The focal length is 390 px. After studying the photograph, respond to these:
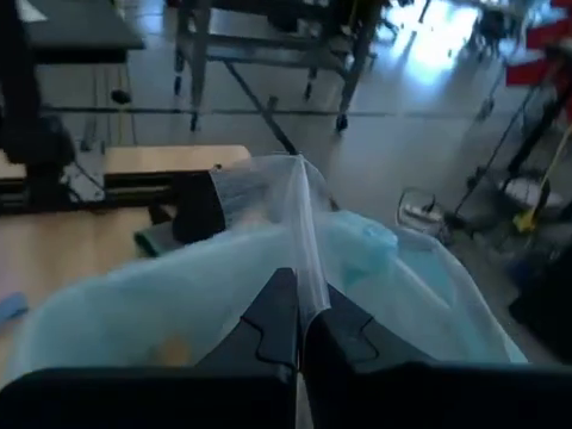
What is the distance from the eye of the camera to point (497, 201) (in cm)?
248.3

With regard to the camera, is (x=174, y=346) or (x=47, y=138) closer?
(x=174, y=346)

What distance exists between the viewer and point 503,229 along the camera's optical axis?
223.4cm

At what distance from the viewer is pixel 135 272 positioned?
0.720ft

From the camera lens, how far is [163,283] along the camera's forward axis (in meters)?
0.229

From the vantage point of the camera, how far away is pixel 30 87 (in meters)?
0.448

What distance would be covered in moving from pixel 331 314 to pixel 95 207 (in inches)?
24.55

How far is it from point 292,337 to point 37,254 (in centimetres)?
57.5

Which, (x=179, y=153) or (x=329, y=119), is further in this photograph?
(x=329, y=119)

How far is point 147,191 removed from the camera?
0.660 meters

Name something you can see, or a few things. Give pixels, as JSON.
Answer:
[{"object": "bag", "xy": [393, 280]}]

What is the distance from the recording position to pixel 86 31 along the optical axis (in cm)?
90.7

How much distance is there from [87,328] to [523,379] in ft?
0.699

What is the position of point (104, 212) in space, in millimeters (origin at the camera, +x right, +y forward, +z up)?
(-300, 612, 3)

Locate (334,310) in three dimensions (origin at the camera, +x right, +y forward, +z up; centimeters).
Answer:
(0.9, 7.6, -1.9)

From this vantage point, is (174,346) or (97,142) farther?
(97,142)

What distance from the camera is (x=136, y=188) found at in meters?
0.659

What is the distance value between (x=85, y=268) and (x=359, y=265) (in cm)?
43.1
